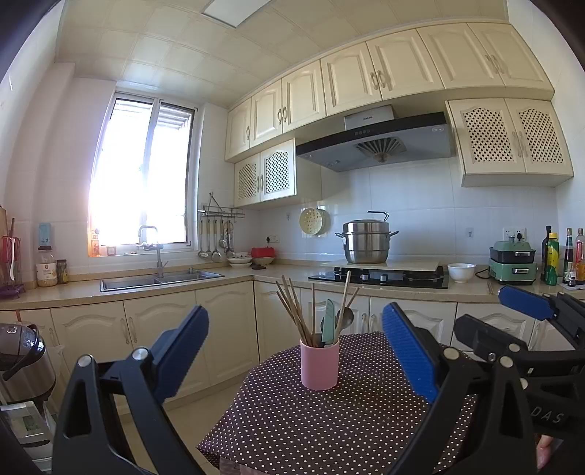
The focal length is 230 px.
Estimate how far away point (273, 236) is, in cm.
217.8
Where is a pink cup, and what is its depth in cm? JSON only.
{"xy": [320, 363], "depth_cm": 40.1}
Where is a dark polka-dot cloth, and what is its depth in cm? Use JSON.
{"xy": [281, 428], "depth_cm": 28.7}
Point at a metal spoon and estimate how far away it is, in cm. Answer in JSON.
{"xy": [216, 256], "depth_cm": 186.7}
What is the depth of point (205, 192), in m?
1.821
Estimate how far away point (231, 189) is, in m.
2.027
